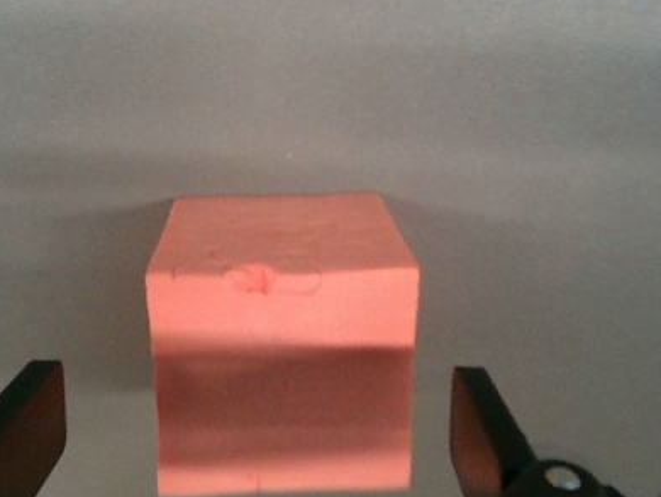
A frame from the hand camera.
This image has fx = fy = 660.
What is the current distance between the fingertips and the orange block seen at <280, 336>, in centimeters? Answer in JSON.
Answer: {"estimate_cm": 2.8}
